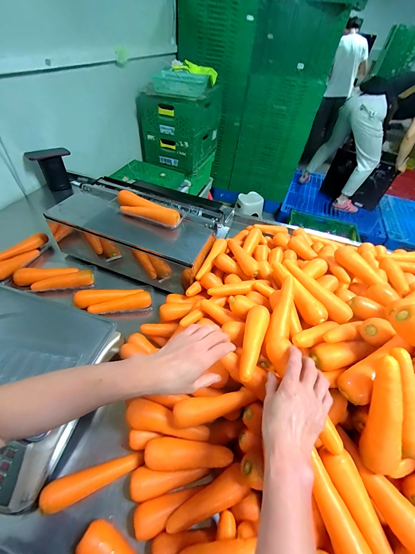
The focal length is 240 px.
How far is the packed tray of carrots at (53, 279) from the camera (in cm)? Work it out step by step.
Opposite edges: (12, 280), (93, 279)
Actual span ≈ 24.0 cm
Apparent span = sqrt((93 - 12)^2 + (280 - 279)^2) = 81 px
Depth = focal length * actual span / apparent span = 240 * 24.0 / 81 = 71.1 cm
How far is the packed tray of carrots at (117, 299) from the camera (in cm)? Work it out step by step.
Opposite edges: (73, 302), (152, 301)
Actual span ≈ 22.8 cm
Apparent span = sqrt((152 - 73)^2 + (302 - 301)^2) = 79 px
Depth = focal length * actual span / apparent span = 240 * 22.8 / 79 = 69.3 cm
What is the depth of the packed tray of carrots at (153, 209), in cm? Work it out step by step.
Opposite edges: (117, 198), (179, 223)
Actual span ≈ 20.0 cm
Apparent span = sqrt((179 - 117)^2 + (223 - 198)^2) = 67 px
Depth = focal length * actual span / apparent span = 240 * 20.0 / 67 = 71.6 cm
